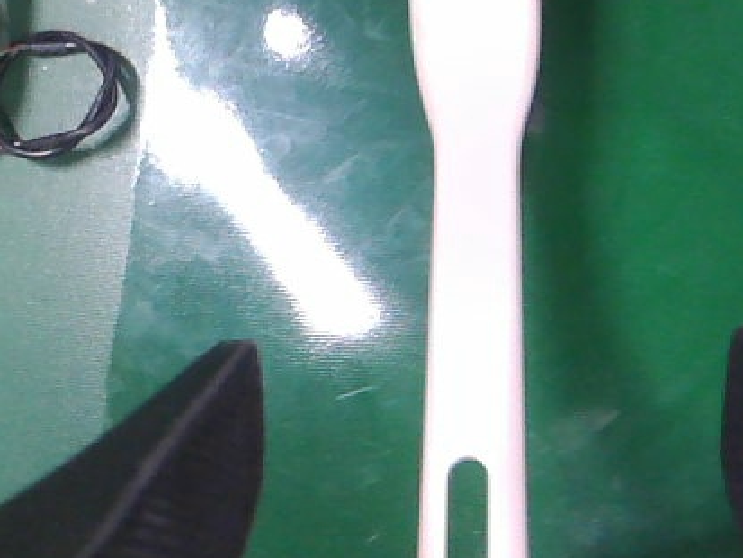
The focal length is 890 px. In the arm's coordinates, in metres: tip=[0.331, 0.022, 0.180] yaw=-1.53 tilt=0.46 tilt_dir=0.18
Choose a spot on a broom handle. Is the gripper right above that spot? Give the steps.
Broom handle: at (474, 134)
Spot straight below the gripper: (507, 329)
Error right in the image ≈ -0.010 m
Error up in the image ≈ 0.051 m
Image right, in the arm's axes = (cos(yaw), sin(yaw)) = (cos(-1.53), sin(-1.53)) = (0.041, -0.999)
Image up, in the arm's axes = (-sin(yaw), cos(yaw)) = (0.999, 0.041)
Move = error right * image right + error up * image up = -0.010 * (0.041, -0.999) + 0.051 * (0.999, 0.041) = (0.051, 0.012) m
New position = tip + move = (0.331, 0.022) + (0.051, 0.012) = (0.382, 0.034) m
Distance to move = sqrt(0.051^2 + 0.012^2) = 0.052 m
Lined up (within 0.02 m)? 0.052 >= 0.02, so no
